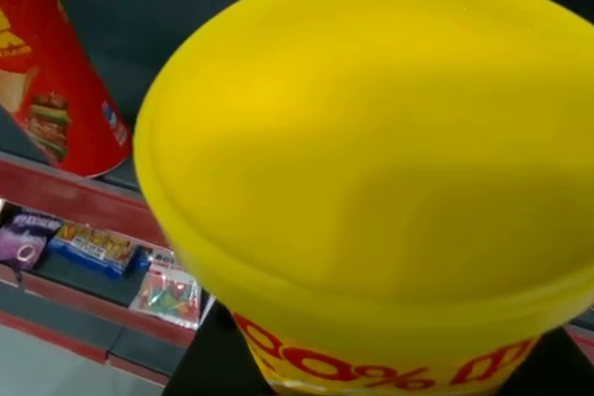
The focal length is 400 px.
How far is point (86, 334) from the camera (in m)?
1.068
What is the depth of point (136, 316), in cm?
69.7
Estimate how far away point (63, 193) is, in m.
0.327
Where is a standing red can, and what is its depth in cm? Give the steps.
Pixel: (40, 85)
Opposite edges: (3, 105), (78, 39)
Span in pixels = √((78 − 3)² + (105 − 39)²) = 100 px
Physical span ≈ 6.2 cm
Distance from the camera = focal length × physical span ÷ span in pixels = 400 × 6.2 ÷ 100 = 24.8 cm
